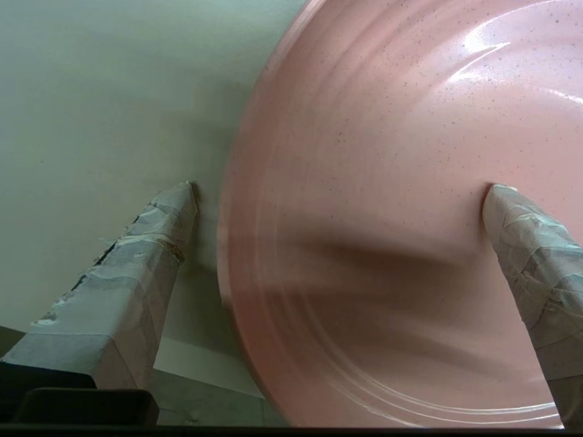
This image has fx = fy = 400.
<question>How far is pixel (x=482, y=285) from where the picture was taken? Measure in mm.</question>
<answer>148 mm.</answer>
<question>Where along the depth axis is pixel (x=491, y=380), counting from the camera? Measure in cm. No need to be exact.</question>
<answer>16 cm.</answer>
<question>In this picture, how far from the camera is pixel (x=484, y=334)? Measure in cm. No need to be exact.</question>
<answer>15 cm.</answer>
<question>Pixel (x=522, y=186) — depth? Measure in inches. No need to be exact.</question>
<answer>6 in.</answer>
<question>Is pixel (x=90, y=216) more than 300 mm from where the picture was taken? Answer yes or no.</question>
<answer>No.</answer>
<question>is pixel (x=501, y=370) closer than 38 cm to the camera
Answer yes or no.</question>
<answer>Yes.</answer>
